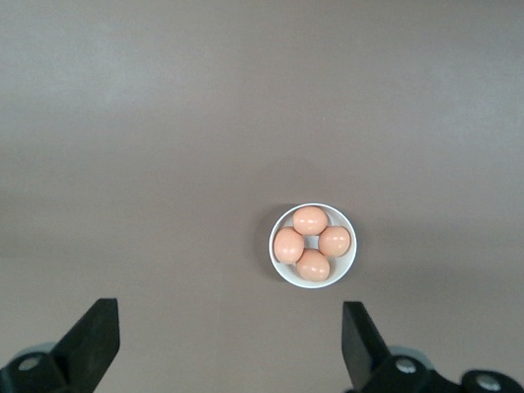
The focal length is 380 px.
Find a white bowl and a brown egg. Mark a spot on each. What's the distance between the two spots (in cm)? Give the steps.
White bowl: pixel (338, 265), depth ≈ 53.2 cm
Brown egg: pixel (312, 267), depth ≈ 50.5 cm
Gap across the image ≈ 4.1 cm
Depth gap = 53.2 - 50.5 = 2.7 cm
Straight-line distance = √(gap across the image² + depth gap²) = √(4.1² + 2.7²) = 4.9 cm
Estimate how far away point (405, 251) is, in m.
0.56
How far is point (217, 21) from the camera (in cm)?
53.4
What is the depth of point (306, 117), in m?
0.55
